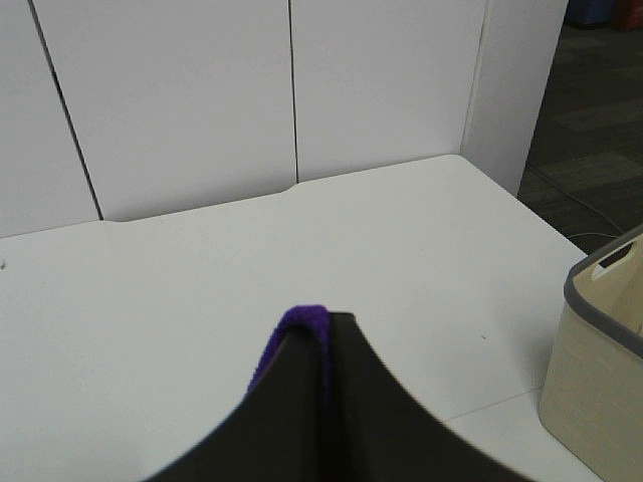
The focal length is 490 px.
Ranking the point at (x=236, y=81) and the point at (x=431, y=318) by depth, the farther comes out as the point at (x=236, y=81).
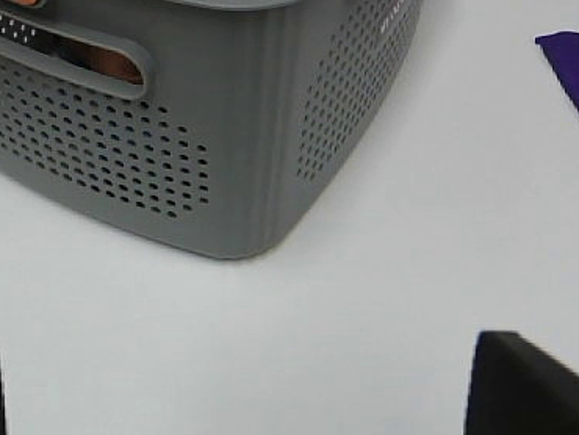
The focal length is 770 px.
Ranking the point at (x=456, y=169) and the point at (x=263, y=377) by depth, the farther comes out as the point at (x=456, y=169).
